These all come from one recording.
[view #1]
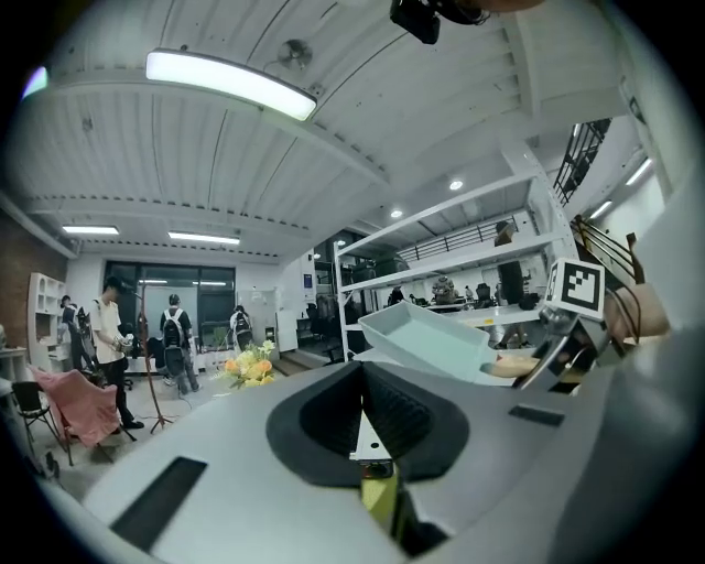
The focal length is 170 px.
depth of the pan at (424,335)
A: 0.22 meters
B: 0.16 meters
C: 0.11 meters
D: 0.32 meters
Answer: D
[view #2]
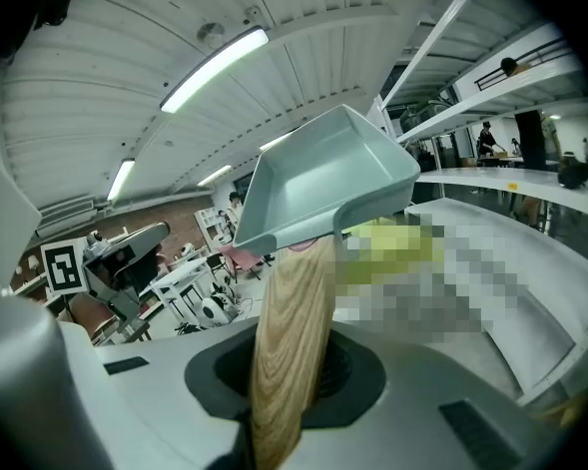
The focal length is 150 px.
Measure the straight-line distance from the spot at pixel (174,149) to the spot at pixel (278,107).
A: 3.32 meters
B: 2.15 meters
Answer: B
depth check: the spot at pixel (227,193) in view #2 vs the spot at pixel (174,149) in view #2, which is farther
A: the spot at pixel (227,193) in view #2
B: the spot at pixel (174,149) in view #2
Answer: A
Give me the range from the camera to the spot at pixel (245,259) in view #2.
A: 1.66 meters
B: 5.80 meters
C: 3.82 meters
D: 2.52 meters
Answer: D
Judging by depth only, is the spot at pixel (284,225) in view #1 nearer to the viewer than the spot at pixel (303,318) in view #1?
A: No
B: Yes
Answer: B
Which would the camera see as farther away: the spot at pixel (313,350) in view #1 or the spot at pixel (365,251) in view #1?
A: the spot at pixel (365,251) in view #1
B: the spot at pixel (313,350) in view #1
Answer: B
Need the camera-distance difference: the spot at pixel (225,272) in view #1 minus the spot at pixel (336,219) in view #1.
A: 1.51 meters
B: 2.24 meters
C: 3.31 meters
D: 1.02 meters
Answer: D
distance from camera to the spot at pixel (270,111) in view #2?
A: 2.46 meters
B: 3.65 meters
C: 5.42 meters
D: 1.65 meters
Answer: A
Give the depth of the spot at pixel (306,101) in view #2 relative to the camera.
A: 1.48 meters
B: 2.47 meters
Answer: B
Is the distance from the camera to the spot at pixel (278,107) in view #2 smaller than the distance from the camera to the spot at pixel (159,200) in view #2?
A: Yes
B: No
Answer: A
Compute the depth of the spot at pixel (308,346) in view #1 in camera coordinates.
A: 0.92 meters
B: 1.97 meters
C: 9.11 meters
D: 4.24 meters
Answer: D
